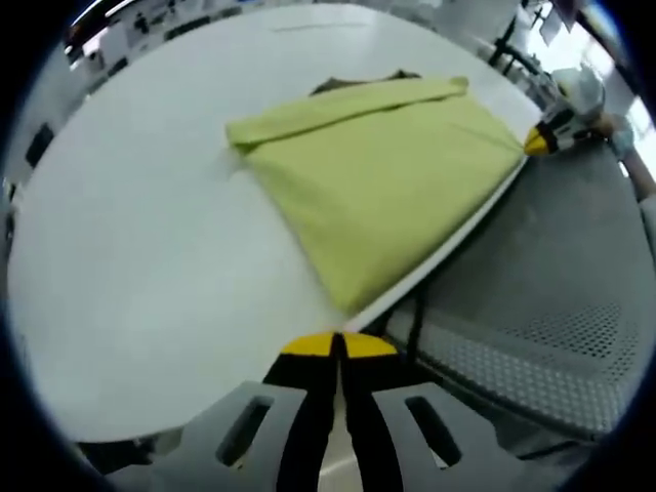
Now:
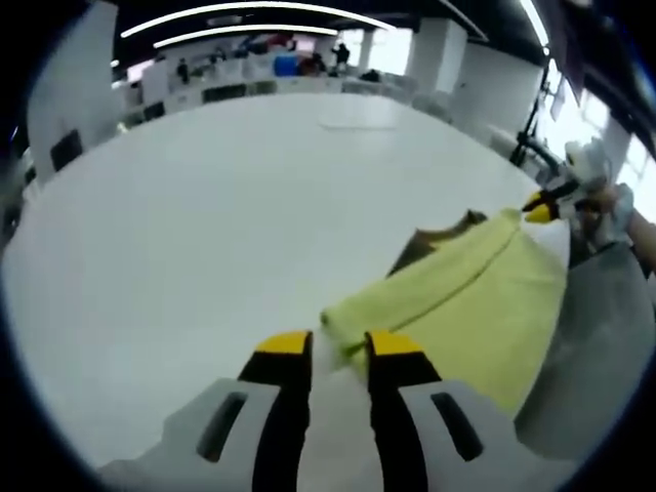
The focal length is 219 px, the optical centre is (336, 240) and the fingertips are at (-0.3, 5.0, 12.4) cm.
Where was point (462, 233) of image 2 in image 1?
[384, 82]
